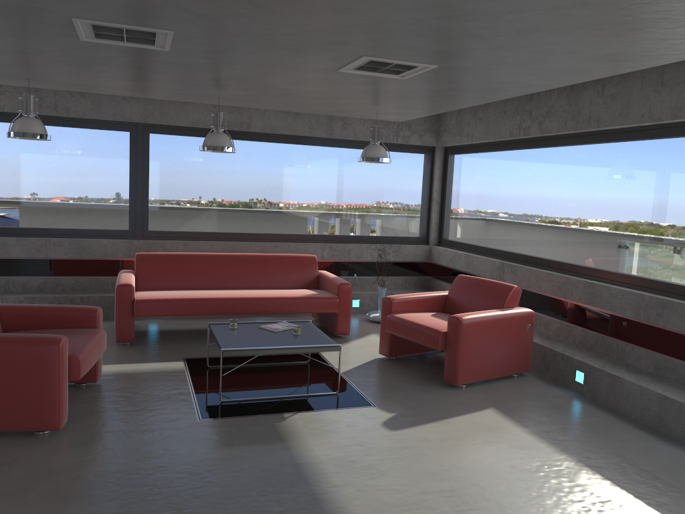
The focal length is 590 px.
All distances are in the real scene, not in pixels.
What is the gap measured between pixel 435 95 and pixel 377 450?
3.16 m

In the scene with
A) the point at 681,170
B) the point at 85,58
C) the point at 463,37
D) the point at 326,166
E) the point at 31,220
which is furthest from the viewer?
the point at 326,166

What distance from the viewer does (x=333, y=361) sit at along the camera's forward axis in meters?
6.07

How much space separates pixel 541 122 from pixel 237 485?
16.7ft

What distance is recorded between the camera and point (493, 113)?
24.6ft

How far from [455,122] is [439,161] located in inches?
28.7

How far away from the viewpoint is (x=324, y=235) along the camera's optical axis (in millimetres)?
8568

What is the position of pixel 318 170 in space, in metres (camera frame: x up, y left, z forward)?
(1.24, 0.35, 8.48)

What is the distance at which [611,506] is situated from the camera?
3435 mm

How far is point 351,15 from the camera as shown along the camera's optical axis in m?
3.07

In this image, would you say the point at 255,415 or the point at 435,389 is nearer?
the point at 255,415

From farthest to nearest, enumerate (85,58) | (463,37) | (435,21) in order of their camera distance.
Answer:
1. (85,58)
2. (463,37)
3. (435,21)

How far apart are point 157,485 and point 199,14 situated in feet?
8.68

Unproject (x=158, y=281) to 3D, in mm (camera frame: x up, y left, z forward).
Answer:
(-286, 2150, 6946)

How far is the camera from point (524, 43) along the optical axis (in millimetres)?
3440

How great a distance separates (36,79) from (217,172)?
2.71 m

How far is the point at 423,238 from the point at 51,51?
19.5 feet

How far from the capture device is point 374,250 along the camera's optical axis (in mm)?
8752

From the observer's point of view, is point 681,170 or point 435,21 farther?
point 681,170

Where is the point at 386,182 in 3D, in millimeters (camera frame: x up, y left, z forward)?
(1112, -653, 8844)

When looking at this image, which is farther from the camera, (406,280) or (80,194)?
(406,280)

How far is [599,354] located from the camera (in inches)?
224

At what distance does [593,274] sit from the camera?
601cm
